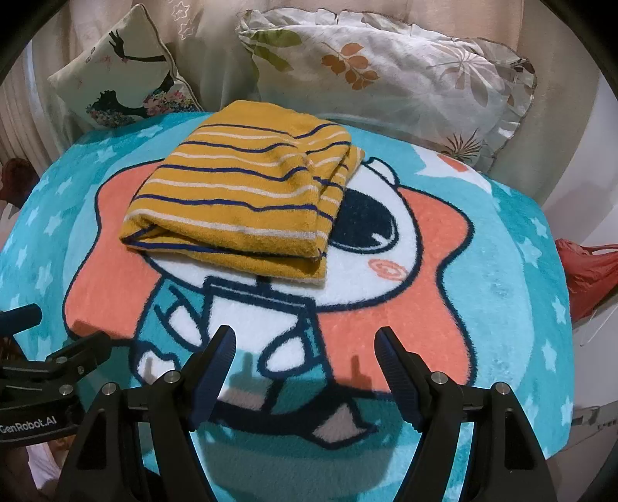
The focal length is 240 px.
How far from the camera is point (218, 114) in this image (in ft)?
0.943

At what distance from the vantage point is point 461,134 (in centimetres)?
28.8

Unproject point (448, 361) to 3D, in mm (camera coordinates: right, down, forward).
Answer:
(127, 85, 173)

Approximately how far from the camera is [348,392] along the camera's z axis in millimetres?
160

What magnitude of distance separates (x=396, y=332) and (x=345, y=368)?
54 millimetres

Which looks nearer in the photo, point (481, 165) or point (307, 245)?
point (307, 245)

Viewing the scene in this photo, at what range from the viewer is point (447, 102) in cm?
24.6

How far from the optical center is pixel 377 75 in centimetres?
24.5

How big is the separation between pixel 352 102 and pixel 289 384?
0.378m

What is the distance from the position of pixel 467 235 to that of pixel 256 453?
1.041 feet

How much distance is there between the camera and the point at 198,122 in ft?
1.100

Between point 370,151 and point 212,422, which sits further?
point 370,151

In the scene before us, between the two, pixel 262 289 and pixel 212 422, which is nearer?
pixel 212 422

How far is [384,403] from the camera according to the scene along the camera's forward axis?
0.510 ft

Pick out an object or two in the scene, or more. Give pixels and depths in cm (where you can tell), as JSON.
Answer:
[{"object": "smaller printed cushion", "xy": [123, 81]}, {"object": "floral pillow", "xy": [386, 73], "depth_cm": 23.9}, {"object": "blanket", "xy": [521, 270]}, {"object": "red plastic bag", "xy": [587, 270]}]

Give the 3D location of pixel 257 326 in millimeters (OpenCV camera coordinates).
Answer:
(-39, 47, 181)

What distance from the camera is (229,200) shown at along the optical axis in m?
0.188

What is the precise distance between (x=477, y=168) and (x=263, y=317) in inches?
17.92
